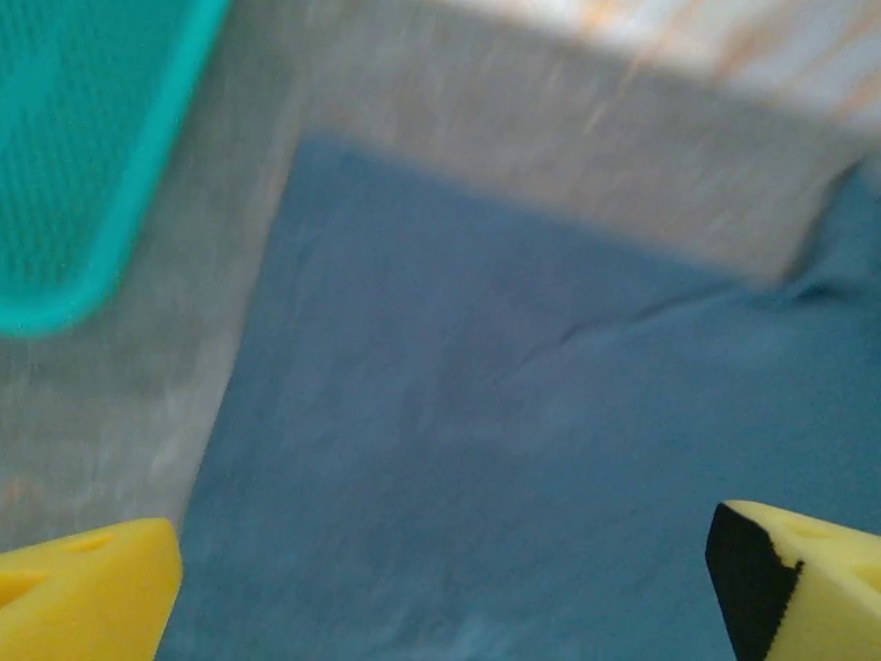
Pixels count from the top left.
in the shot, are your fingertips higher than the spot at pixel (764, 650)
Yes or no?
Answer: yes
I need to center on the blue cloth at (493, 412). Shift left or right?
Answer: right
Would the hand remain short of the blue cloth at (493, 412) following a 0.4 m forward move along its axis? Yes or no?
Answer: no
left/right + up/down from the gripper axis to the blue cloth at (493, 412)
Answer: 0.036 m right, 0.141 m down
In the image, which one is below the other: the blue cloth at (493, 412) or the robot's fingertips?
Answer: the robot's fingertips
